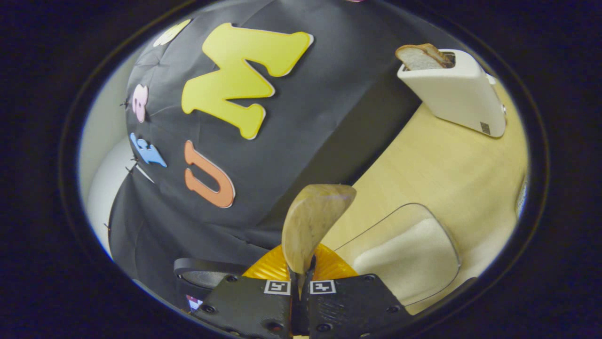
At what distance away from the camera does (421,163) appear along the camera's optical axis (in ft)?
0.851

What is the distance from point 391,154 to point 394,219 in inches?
8.28

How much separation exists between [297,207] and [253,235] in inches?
32.94

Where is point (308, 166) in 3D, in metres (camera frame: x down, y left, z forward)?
(-0.056, -0.030, 0.433)

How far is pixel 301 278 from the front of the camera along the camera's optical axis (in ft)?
0.271

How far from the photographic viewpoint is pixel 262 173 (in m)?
0.485

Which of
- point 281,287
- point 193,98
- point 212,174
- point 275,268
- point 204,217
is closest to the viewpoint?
point 281,287

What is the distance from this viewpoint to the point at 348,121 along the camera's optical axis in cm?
32.4

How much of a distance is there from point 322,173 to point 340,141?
0.127 metres

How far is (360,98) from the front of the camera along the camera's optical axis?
0.274 m

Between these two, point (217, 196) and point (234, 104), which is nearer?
point (234, 104)

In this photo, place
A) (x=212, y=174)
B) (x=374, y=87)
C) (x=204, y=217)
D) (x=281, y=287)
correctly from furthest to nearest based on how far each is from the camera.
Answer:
(x=204, y=217) > (x=212, y=174) > (x=374, y=87) > (x=281, y=287)

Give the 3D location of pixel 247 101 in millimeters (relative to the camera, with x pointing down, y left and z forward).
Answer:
(-227, 124, 316)

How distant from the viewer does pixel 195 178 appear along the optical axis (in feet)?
1.867

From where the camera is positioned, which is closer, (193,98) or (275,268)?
(275,268)

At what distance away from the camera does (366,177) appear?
0.435 metres

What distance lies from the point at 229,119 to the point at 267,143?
0.445ft

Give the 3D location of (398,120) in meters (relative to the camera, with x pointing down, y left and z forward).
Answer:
(-0.189, -0.266, 0.314)

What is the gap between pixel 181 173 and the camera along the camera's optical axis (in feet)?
1.849

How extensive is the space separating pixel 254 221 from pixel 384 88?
29.62 inches

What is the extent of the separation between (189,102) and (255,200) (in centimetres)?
46.5

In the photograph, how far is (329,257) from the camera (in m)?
0.102

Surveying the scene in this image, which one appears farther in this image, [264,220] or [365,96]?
[264,220]
